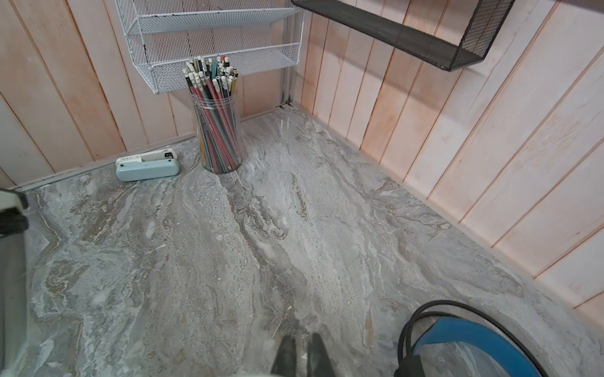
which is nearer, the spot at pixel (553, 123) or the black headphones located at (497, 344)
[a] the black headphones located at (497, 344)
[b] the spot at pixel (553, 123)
a

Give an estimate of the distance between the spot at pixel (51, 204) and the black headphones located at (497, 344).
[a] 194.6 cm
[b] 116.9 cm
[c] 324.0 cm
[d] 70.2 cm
d

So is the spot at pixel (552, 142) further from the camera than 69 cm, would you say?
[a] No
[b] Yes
a

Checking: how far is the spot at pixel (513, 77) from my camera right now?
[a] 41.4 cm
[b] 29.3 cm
a

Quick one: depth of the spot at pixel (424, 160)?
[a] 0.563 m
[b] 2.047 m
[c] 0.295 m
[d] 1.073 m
a

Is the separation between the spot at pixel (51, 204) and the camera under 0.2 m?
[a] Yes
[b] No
b

